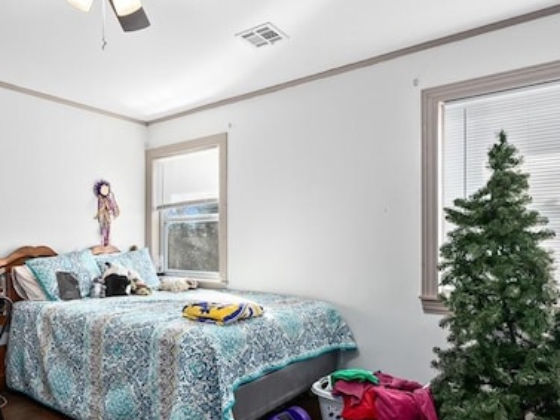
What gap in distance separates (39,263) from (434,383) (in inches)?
117

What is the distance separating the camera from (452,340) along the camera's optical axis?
2.49 meters

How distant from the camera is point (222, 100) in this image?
14.1ft

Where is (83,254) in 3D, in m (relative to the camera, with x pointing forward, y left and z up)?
(3.71, 1.80, -0.40)

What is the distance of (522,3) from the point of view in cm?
294

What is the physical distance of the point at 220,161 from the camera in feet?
14.2

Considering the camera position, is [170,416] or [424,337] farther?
[424,337]

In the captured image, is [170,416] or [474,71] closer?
[170,416]

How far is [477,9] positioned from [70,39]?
2588 mm

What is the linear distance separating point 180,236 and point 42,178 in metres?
1.56

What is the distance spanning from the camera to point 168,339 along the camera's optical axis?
2.22 meters

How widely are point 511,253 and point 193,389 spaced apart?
1.74 meters

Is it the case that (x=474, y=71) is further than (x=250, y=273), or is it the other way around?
(x=250, y=273)

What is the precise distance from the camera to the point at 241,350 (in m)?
2.34

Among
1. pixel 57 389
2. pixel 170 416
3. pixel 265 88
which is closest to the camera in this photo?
pixel 170 416

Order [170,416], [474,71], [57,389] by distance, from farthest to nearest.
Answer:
[474,71] → [57,389] → [170,416]

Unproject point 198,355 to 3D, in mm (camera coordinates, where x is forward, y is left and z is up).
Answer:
(2123, 420, -743)

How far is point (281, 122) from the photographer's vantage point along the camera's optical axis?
3.98 meters

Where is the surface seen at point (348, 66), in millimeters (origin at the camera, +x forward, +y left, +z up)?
(3654, -494, 1110)

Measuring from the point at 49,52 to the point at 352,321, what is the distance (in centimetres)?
305

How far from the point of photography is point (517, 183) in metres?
2.42

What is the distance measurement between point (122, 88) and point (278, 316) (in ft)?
8.20

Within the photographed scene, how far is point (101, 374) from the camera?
2.48 meters
